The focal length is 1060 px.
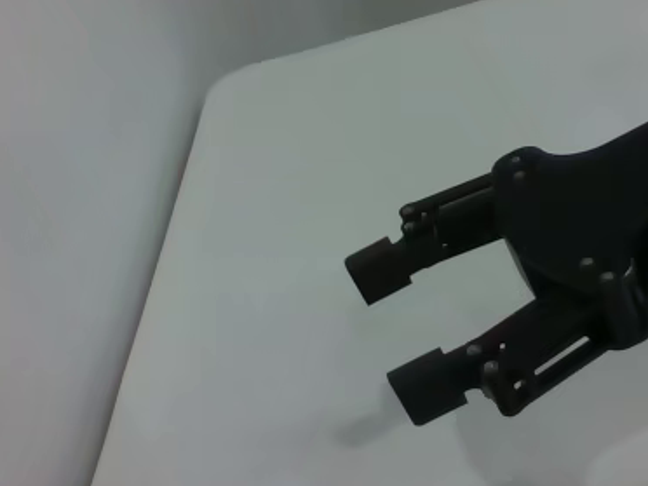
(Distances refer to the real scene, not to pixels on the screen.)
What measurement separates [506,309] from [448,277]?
0.108 feet

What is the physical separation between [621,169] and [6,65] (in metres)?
0.301

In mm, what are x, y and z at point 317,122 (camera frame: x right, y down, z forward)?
(-3, -64, 561)

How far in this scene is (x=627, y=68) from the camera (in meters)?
0.495

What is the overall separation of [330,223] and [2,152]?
0.149 metres

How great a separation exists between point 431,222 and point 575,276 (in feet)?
0.180

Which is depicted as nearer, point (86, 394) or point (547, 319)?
point (547, 319)

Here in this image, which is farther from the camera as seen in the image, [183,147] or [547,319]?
[183,147]

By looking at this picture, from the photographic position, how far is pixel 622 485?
1.125 ft

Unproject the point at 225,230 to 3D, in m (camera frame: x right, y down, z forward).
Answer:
(-0.048, -0.006, 0.522)

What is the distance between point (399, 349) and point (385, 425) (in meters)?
0.037

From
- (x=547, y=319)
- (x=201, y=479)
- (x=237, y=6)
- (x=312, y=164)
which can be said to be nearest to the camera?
(x=547, y=319)

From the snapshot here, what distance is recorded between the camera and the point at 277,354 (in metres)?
0.445

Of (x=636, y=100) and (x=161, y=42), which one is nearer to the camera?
(x=636, y=100)

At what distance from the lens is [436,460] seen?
37.6cm

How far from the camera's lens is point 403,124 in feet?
1.738

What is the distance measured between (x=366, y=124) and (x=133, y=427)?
19.7 cm

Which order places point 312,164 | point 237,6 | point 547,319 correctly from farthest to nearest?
point 237,6 > point 312,164 > point 547,319

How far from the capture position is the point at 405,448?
1.263 feet

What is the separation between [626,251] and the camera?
270mm

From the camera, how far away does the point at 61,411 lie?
0.466 metres

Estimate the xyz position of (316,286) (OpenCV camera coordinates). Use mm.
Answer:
(-3, 19, 467)

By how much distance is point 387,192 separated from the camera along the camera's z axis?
0.495m
